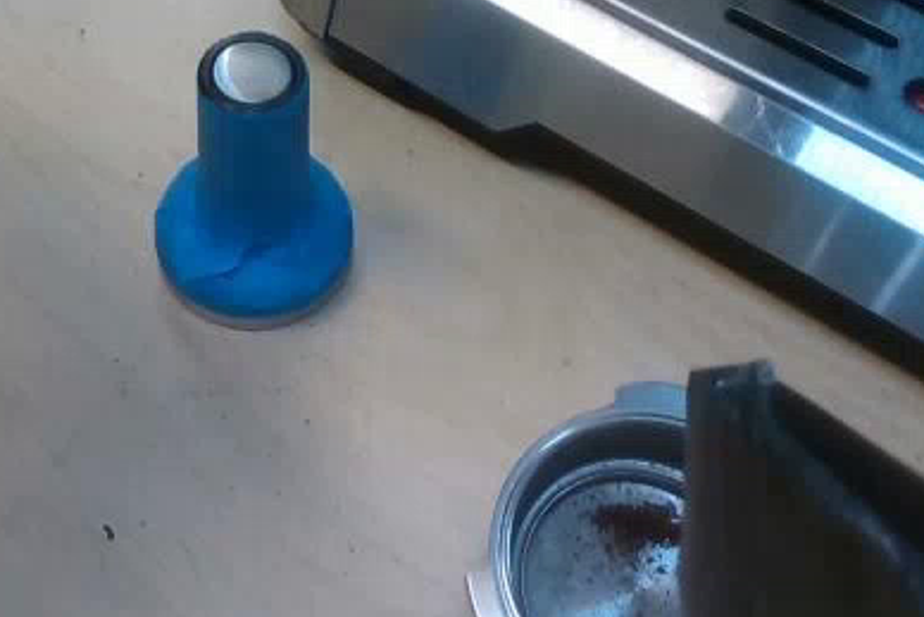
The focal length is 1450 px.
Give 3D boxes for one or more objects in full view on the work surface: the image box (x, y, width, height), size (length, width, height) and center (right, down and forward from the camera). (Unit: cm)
blue coffee tamper: [155, 33, 197, 296], [4.8, 3.7, 7.1], [-5.0, -2.6, 34.2] cm

